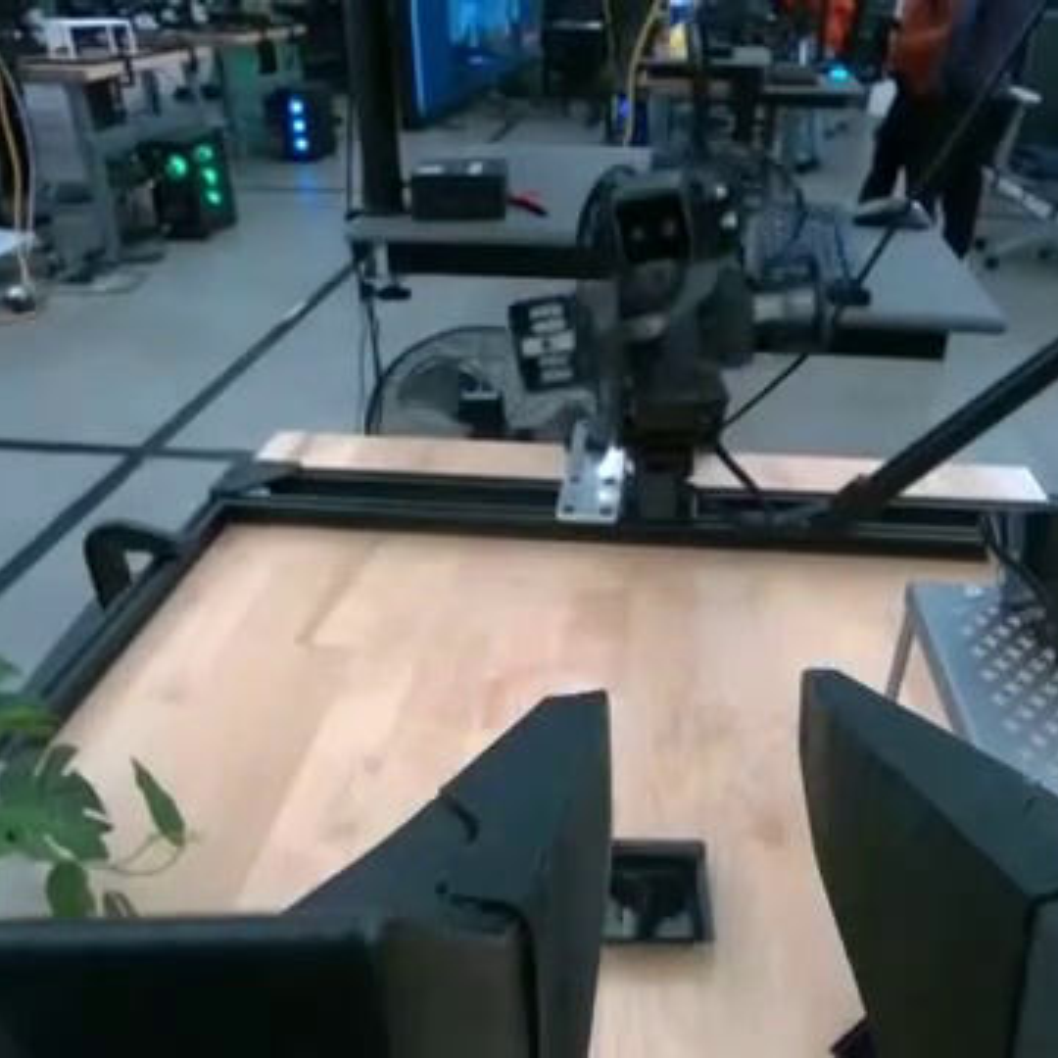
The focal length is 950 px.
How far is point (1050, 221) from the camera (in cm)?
455.6
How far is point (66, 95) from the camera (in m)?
4.347
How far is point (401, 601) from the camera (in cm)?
73.2
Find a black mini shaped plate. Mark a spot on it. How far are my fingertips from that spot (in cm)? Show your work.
Where the fingertips would meet: at (696, 705), depth ≈ 11.0 cm
Black mini shaped plate: at (653, 894), depth ≈ 48.6 cm
Ahead = object depth - fingertip depth = 48.6 - 11.0 = 37.6 cm
Right of the fingertips ≈ 1.3 cm
Down from the fingertips ≈ 16.3 cm
Total distance = √(ahead² + right² + down²) = √(37.6² + 1.3² + 16.3²) = 41.0 cm
